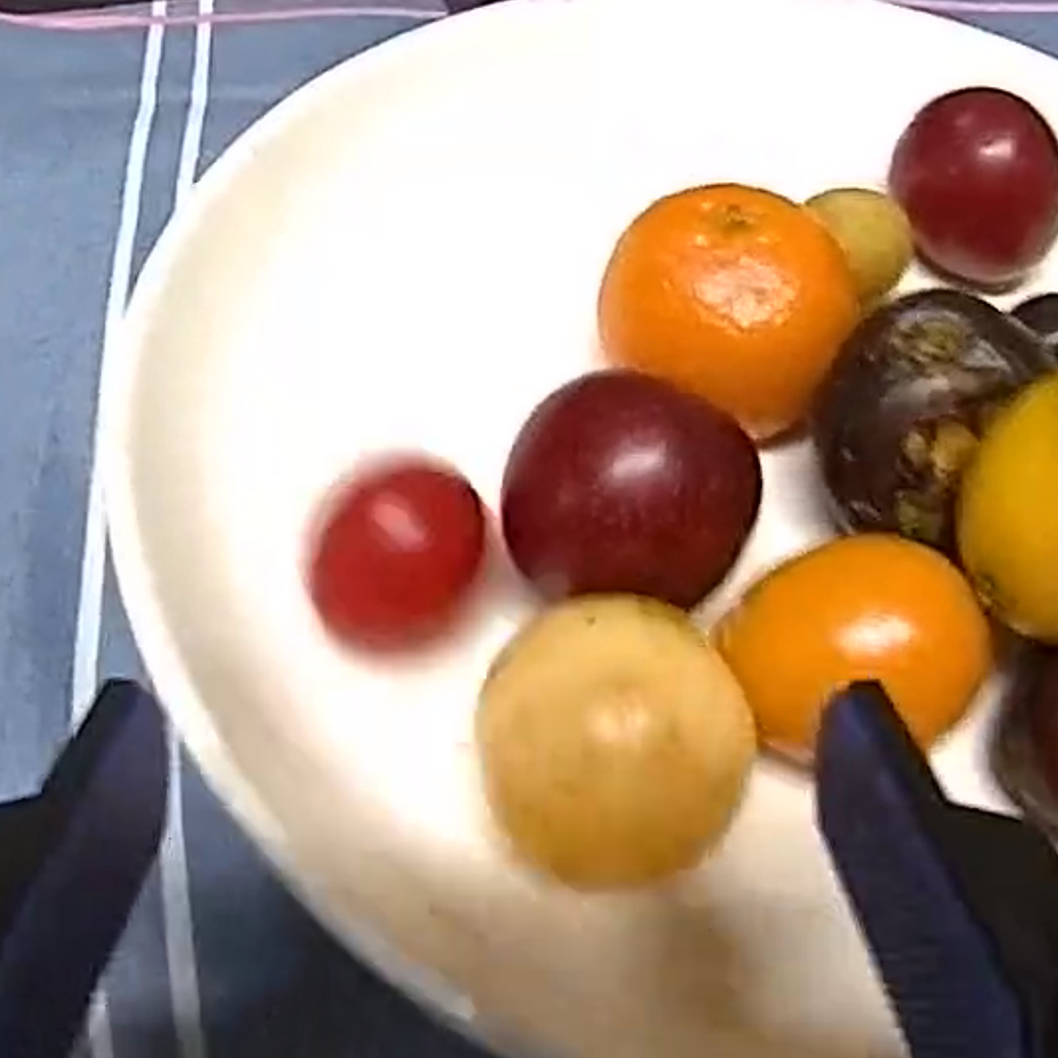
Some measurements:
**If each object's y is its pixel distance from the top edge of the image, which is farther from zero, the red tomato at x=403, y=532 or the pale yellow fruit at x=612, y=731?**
The pale yellow fruit

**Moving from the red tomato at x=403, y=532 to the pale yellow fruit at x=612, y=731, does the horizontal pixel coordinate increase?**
Yes

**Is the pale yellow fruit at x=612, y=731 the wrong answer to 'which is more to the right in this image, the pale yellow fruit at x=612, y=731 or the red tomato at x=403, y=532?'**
No

